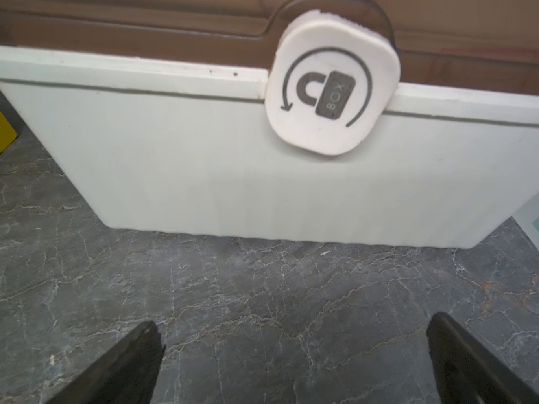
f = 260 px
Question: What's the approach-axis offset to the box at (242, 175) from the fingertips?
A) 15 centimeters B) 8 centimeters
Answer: B

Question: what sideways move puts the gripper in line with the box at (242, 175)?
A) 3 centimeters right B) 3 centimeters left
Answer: B

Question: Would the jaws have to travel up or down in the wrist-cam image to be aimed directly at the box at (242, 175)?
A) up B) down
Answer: A

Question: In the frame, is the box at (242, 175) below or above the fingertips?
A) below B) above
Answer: B

